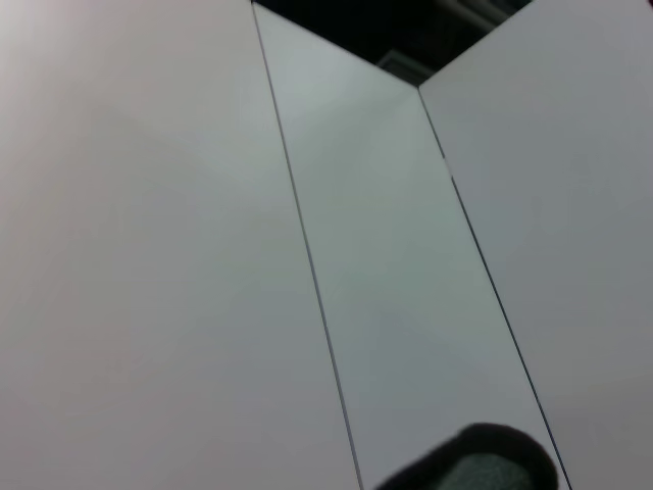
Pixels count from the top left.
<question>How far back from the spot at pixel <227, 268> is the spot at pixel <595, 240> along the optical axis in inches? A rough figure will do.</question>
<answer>10 inches.</answer>
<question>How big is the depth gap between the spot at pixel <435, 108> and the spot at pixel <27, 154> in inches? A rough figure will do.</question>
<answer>23 inches.</answer>
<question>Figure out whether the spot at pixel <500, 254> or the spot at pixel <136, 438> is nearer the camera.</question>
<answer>The spot at pixel <136, 438>.</answer>
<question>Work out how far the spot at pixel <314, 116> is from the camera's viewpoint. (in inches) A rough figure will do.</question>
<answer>33 inches.</answer>
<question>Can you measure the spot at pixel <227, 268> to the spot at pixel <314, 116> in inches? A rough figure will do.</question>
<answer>13 inches.</answer>
